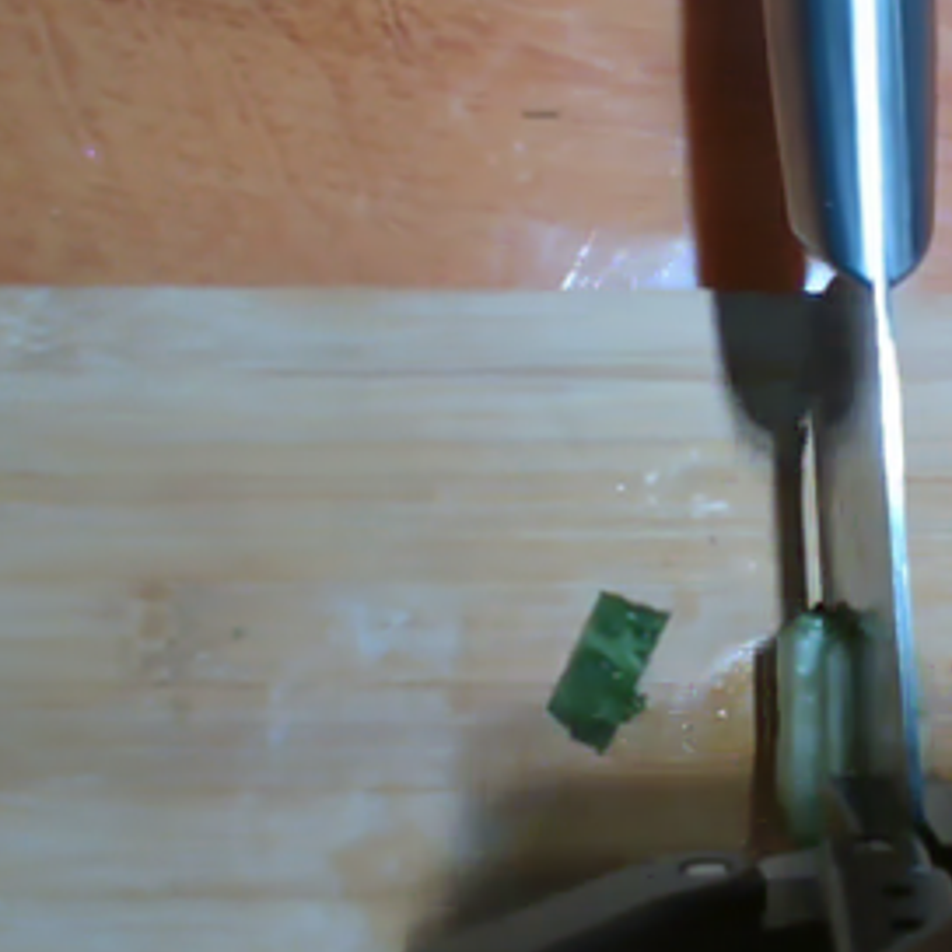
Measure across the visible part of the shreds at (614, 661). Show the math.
Actual size ≈ 2.7 cm
Opposite edges: (579, 739), (642, 602)
Apparent size = √((642 − 579)² + (739 − 602)²) = 151 px
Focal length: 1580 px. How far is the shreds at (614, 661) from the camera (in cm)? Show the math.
Depth = focal length × actual size ÷ apparent size = 1580 × 2.7 ÷ 151 = 28.3 cm
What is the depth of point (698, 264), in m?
0.311
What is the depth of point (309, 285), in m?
0.312
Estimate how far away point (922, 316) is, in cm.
29.4
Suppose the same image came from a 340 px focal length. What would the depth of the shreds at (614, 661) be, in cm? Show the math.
Depth = focal length × actual size ÷ apparent size = 340 × 2.7 ÷ 151 = 6.1 cm
